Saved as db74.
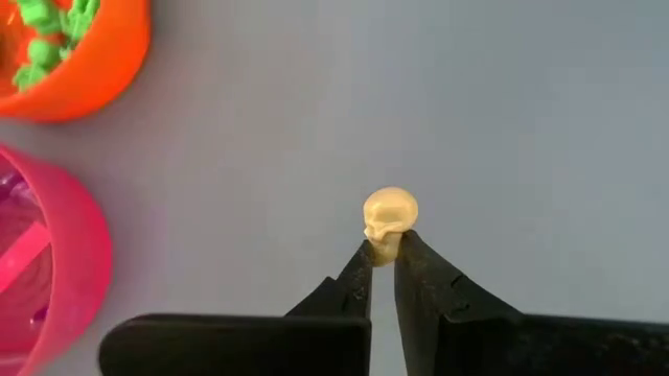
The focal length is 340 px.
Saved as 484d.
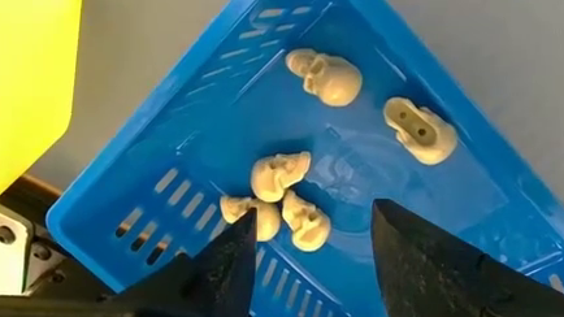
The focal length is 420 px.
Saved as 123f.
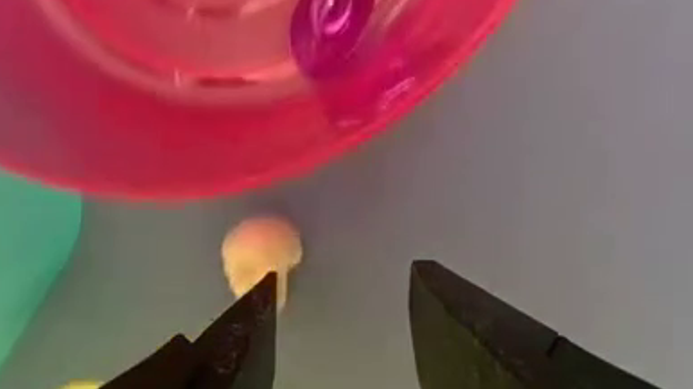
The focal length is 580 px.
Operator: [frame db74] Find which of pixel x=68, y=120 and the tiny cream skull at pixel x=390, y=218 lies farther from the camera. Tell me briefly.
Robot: My answer is pixel x=68, y=120.
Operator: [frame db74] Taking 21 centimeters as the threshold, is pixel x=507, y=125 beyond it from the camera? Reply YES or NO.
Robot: NO
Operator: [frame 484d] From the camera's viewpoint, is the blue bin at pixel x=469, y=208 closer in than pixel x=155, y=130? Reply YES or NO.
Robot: NO
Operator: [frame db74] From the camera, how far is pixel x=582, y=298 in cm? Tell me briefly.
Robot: The depth is 15.4 centimeters.
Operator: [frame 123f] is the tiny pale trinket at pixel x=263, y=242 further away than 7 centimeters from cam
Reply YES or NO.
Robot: YES
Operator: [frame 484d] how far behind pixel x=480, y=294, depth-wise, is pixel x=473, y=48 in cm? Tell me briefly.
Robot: Looks like 7.1 centimeters.
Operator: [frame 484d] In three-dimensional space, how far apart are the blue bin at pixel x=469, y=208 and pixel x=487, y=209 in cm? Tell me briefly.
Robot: Estimated: 0.6 centimeters.
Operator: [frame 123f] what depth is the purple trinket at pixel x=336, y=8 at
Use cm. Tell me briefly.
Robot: The purple trinket at pixel x=336, y=8 sits about 11.7 centimeters away.
